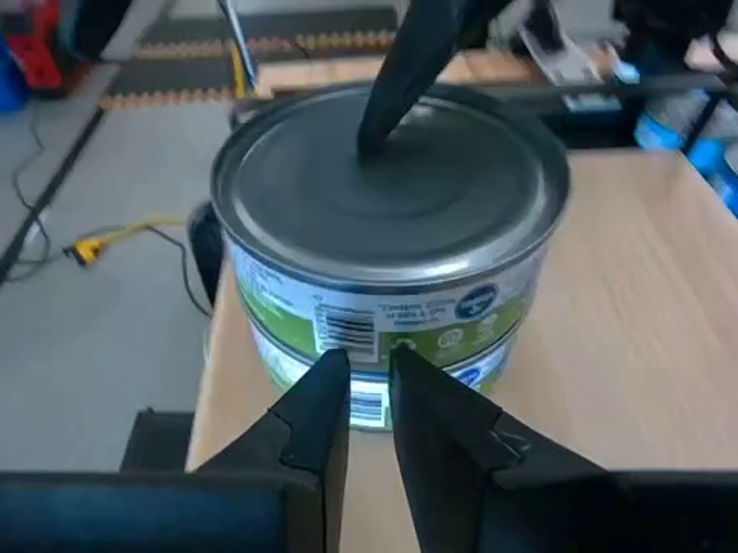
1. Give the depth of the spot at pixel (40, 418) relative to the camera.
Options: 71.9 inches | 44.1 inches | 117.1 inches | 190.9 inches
44.1 inches
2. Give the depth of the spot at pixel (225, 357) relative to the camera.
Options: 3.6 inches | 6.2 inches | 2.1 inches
6.2 inches
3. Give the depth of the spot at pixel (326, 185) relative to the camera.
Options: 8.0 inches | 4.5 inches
4.5 inches
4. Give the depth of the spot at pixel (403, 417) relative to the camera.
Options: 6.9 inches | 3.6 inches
3.6 inches
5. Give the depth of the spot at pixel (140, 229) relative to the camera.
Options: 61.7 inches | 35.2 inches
61.7 inches
